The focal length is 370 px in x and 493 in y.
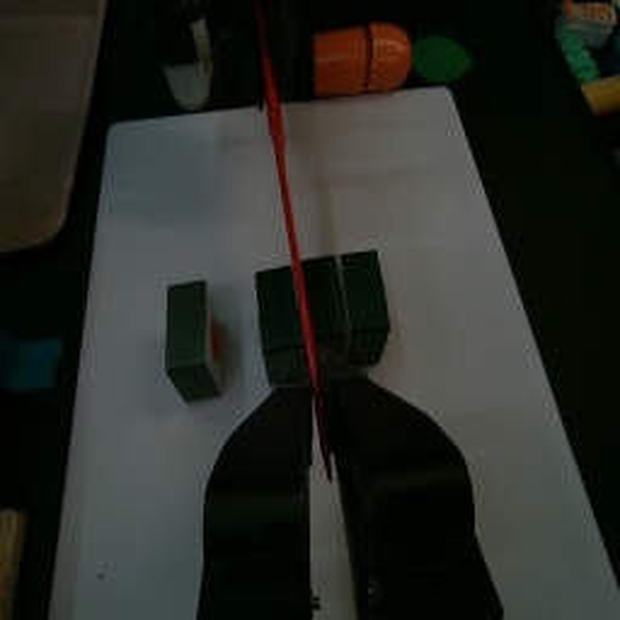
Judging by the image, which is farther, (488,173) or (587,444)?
(488,173)

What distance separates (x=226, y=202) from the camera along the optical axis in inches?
10.08

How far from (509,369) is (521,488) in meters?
0.050

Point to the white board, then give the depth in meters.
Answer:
(473, 243), 0.244 meters

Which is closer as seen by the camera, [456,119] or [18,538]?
[18,538]

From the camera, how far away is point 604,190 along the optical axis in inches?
10.28

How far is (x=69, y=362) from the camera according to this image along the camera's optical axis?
215 mm

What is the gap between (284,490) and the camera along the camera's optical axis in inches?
2.83

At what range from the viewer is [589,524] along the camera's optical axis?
0.184 metres

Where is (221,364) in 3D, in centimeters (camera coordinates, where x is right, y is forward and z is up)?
(-5.0, 21.1, -2.0)

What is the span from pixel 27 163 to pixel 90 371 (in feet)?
0.478

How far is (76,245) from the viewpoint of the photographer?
244 mm

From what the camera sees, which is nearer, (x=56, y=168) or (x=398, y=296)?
(x=398, y=296)

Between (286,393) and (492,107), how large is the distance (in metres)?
0.275

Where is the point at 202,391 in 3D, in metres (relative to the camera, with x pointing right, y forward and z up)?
(-0.057, 0.196, -0.029)

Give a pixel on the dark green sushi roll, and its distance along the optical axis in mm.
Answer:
(320, 316), 184 mm

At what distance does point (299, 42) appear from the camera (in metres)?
0.318

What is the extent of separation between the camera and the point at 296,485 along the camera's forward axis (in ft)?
0.237

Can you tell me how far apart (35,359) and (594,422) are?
318mm
